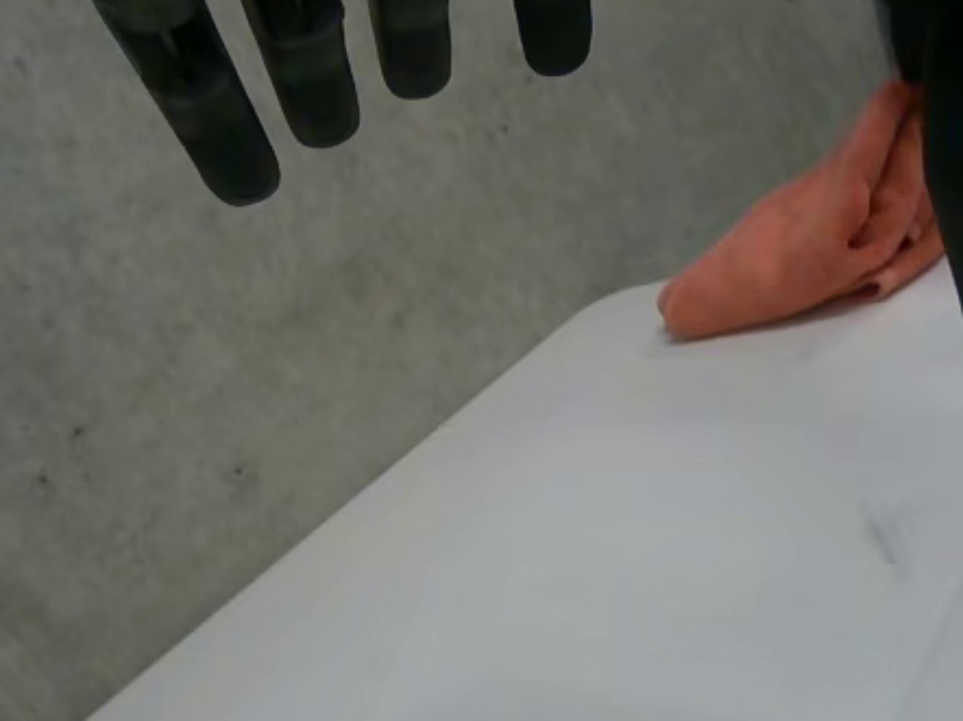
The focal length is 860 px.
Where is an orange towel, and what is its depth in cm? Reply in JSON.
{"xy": [850, 227], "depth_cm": 53.4}
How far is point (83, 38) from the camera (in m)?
0.63
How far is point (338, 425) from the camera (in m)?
0.74
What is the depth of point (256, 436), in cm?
68.9
